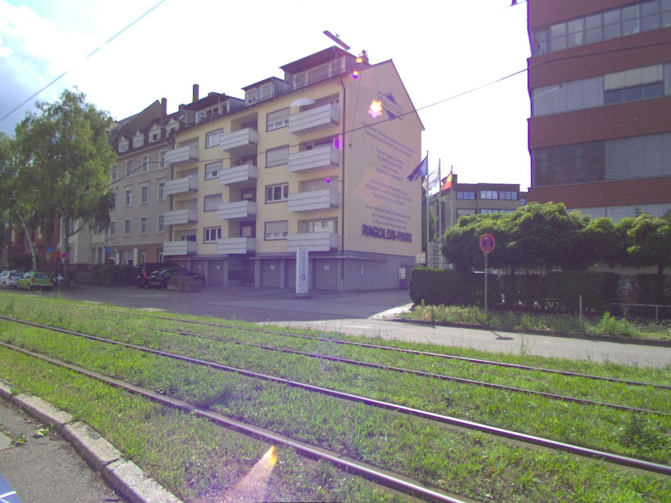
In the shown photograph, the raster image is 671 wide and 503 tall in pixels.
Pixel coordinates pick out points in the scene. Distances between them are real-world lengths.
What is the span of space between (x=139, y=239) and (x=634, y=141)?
42.4 meters

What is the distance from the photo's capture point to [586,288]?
1520 centimetres

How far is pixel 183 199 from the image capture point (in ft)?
127

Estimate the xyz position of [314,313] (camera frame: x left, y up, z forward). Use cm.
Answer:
(86, -245, 1687)

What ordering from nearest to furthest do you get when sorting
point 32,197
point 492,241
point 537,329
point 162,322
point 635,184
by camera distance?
point 162,322 → point 537,329 → point 492,241 → point 635,184 → point 32,197

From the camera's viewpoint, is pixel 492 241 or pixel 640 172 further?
pixel 640 172

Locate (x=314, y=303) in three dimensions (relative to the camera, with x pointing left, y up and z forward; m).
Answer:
(1.10, -2.58, 21.42)

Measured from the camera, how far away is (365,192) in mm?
30119

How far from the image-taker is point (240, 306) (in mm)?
19498

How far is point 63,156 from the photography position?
30.4m

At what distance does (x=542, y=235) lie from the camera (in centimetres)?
1540

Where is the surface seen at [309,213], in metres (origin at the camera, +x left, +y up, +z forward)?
(1.88, 2.60, 29.88)

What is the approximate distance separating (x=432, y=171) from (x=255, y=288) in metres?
17.1

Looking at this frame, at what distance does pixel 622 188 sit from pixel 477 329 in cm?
2078

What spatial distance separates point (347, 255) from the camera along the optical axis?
28.2 meters

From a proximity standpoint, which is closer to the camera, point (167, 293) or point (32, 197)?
point (167, 293)

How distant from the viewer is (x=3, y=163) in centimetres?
3253

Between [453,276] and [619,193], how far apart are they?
16.9 metres

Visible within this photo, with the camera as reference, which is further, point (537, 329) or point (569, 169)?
point (569, 169)

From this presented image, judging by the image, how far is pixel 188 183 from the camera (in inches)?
1445

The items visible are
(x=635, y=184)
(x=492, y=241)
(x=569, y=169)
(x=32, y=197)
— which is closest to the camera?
(x=492, y=241)

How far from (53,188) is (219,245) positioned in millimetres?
12406

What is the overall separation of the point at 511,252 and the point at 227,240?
23.3 metres
